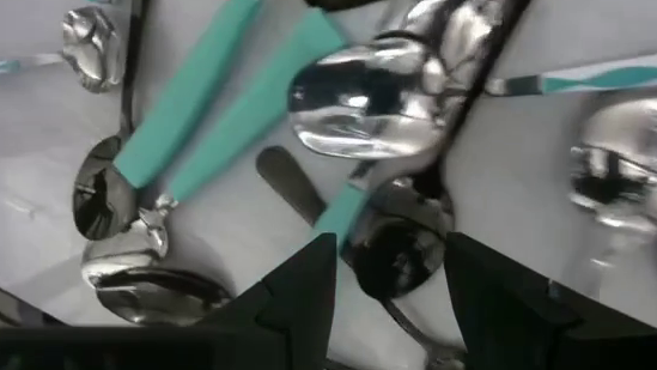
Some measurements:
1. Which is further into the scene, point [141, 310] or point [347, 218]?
The more distant is point [141, 310].
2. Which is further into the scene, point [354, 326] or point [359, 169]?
The more distant is point [354, 326].
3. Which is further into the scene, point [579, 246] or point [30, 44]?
The more distant is point [30, 44].
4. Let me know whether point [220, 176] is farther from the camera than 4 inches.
Yep
